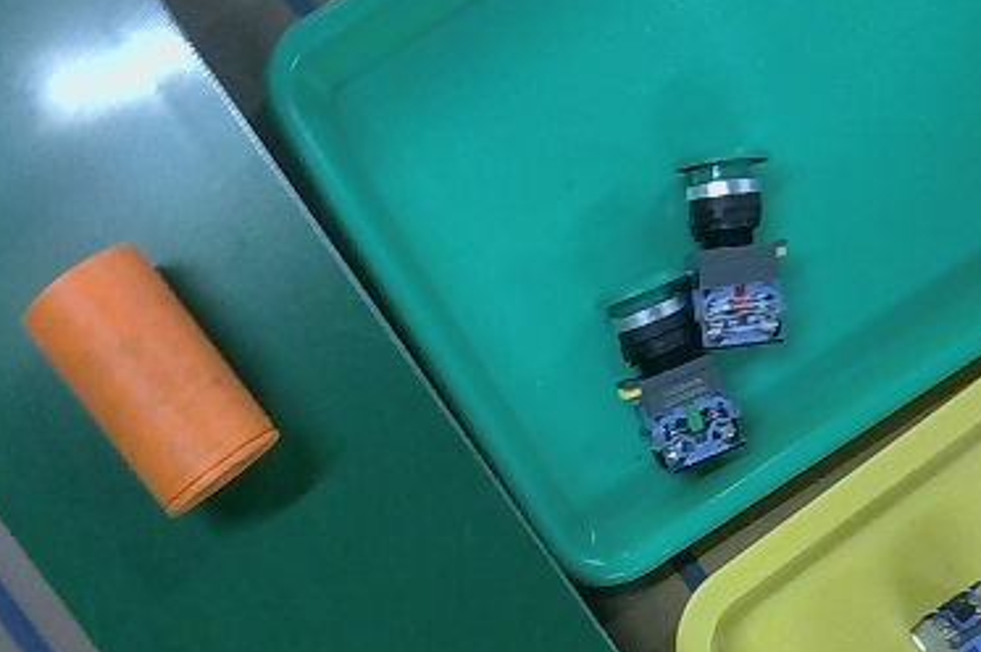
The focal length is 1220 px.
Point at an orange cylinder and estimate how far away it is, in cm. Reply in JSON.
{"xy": [109, 322], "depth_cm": 39.3}
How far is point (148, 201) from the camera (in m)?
0.425
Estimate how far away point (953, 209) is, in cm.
51.3
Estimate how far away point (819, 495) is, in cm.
49.1
